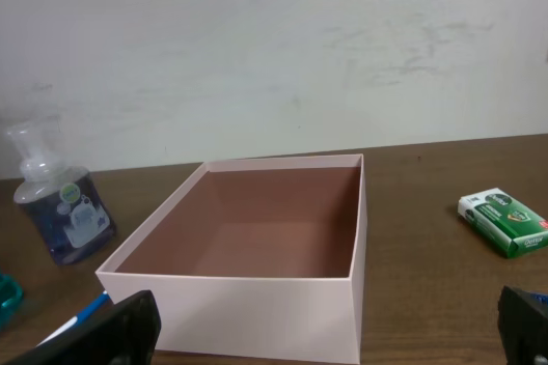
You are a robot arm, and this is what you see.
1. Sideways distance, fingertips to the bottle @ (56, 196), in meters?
0.311 meters to the left.
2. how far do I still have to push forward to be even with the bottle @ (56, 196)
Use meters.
0.277 meters.
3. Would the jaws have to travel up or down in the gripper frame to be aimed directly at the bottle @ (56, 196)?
Down.
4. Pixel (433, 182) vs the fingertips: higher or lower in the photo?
Higher.
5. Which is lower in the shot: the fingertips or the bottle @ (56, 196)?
The fingertips.
